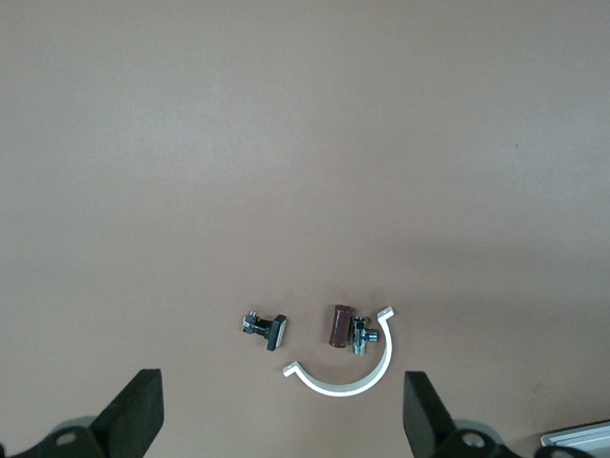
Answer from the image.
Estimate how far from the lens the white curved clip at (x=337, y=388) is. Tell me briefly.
The camera is 650 mm from the white curved clip at (x=337, y=388).
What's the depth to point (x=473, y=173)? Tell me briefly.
609 mm or so.
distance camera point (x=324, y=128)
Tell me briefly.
Estimated at 616 mm.
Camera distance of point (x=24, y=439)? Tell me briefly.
Roughly 702 mm.
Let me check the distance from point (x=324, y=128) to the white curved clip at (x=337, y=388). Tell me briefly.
It's about 408 mm.
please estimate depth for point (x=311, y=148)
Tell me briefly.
Approximately 620 mm.
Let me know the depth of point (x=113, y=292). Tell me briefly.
664 mm from the camera.
